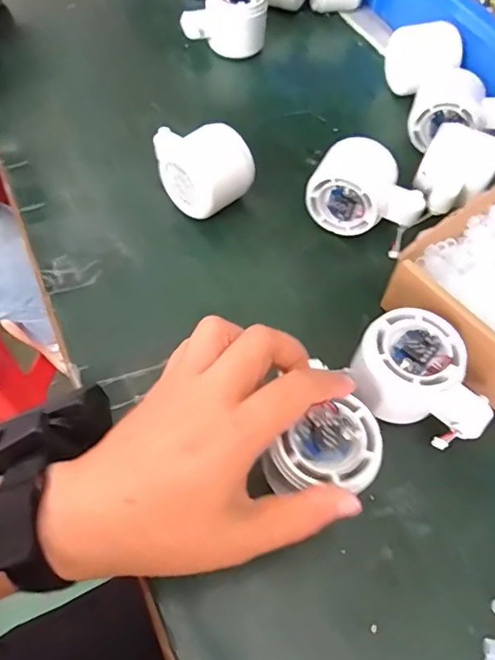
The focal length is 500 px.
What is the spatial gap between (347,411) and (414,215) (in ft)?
0.613

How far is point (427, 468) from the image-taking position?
0.308 meters

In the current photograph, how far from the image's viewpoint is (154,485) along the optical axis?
0.217 meters

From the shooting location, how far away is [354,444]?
0.261 m

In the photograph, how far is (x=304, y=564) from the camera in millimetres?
279

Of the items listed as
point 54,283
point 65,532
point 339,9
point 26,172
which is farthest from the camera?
point 339,9

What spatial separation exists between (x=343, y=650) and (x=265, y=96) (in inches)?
18.55

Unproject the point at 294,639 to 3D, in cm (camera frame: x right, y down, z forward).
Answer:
(2.5, 16.3, 26.4)

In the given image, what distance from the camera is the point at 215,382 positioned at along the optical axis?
24.0 cm

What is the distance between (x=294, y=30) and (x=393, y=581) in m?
0.549

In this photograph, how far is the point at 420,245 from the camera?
0.336 metres

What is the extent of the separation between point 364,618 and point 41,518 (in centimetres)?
17.4

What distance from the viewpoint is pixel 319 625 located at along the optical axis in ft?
0.874

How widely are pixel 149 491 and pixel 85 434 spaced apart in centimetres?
6.1

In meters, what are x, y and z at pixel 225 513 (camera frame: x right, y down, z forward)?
(-0.010, 0.081, 0.222)

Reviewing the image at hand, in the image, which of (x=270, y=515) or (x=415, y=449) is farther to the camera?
(x=415, y=449)

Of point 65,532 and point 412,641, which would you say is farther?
point 412,641

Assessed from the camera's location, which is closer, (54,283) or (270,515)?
(270,515)

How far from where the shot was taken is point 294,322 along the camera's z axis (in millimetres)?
348

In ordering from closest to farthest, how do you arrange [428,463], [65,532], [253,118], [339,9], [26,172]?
[65,532]
[428,463]
[26,172]
[253,118]
[339,9]

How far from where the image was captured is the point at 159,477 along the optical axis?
0.218 metres

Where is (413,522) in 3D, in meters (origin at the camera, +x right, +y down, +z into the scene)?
(0.096, 0.111, 0.291)

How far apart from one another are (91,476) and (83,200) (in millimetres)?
251
